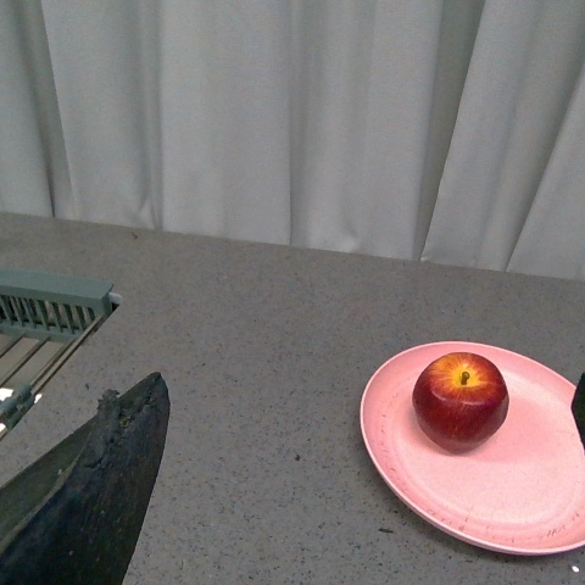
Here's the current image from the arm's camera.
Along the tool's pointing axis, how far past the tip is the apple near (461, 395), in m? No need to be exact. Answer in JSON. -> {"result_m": 0.23}
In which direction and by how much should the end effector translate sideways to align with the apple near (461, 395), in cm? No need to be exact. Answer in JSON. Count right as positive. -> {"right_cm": 10}
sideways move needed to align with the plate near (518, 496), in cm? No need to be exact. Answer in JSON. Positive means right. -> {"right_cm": 15}
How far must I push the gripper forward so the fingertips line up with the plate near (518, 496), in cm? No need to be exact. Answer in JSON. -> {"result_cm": 18}
